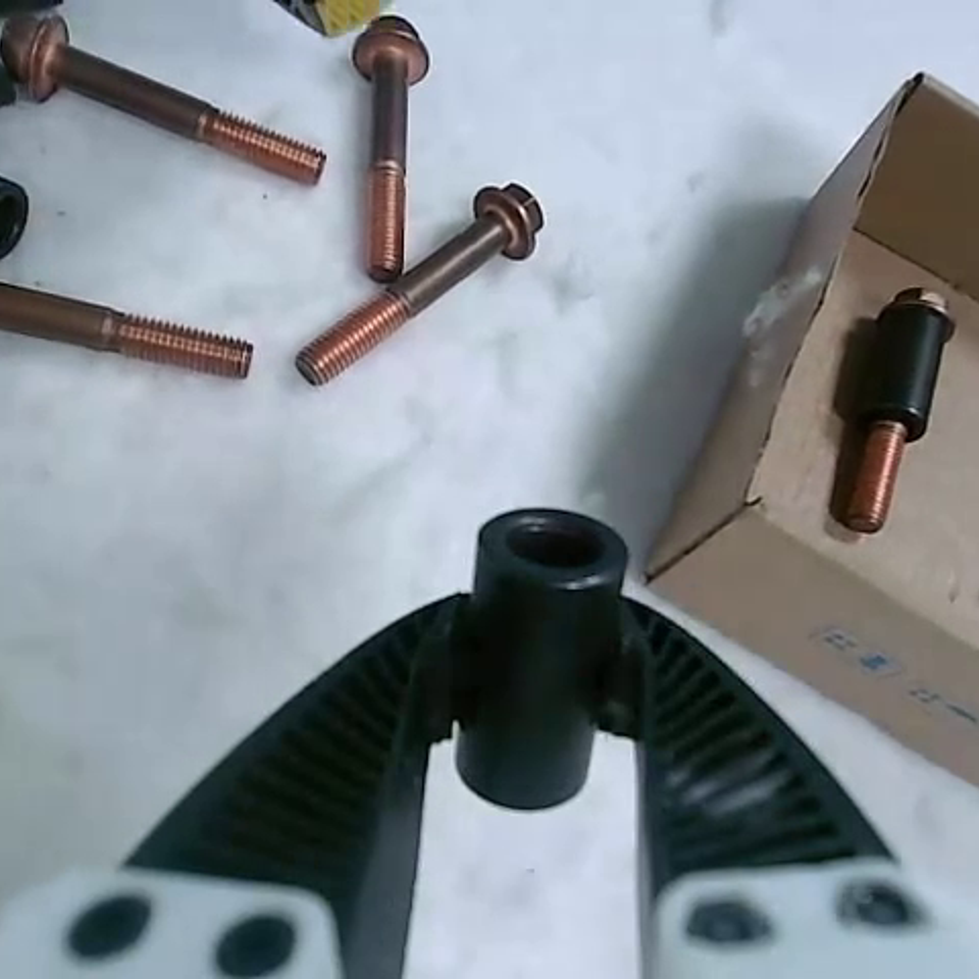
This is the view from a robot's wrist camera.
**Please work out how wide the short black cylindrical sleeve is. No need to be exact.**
I'd estimate 2 centimeters.

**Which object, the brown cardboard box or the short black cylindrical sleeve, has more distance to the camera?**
The brown cardboard box lies farther out.

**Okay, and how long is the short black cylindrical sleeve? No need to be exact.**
Probably 4 centimeters.

